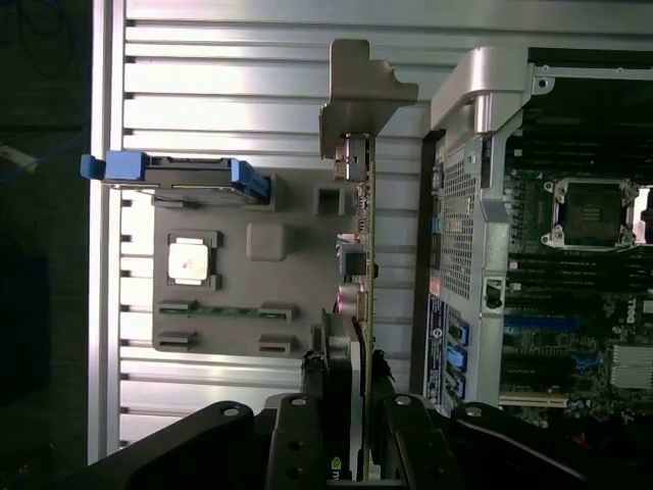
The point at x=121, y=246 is zero centimetres above the table.
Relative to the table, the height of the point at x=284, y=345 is two centimetres.
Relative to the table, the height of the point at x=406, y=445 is thirty-five centimetres.
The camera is forty-four centimetres above the table.
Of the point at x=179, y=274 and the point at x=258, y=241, the point at x=179, y=274 is lower.
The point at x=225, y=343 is zero centimetres above the table.
